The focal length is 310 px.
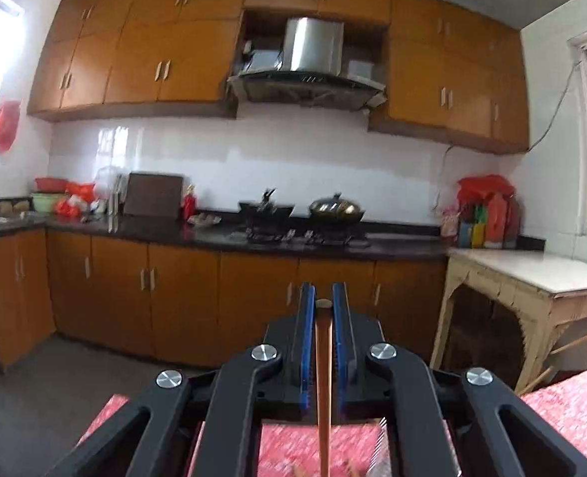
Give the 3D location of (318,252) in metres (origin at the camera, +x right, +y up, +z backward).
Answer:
(0.117, -0.065, -1.463)

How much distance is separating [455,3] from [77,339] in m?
3.34

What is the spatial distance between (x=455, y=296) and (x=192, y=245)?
1.33 metres

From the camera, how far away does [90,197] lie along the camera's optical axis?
5.992 ft

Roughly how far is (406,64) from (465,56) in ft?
1.53

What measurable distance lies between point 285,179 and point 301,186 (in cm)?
11.4

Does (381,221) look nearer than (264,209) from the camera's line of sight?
No

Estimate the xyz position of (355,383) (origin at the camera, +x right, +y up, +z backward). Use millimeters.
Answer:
(14, -35, -66)

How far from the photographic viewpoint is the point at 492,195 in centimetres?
171.2

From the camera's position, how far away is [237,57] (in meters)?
1.59

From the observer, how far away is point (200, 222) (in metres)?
1.82

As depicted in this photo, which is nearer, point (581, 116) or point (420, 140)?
point (581, 116)

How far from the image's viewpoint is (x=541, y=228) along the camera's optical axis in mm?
1531

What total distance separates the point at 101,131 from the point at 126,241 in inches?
43.26

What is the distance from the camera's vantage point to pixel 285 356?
78 mm

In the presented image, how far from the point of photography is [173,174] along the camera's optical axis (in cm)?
190.4

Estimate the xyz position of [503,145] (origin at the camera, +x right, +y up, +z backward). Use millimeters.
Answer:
(1425, 618, -1688)

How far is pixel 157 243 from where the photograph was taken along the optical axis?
1.43m

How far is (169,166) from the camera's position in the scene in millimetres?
1934

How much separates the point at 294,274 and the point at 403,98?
1.14m
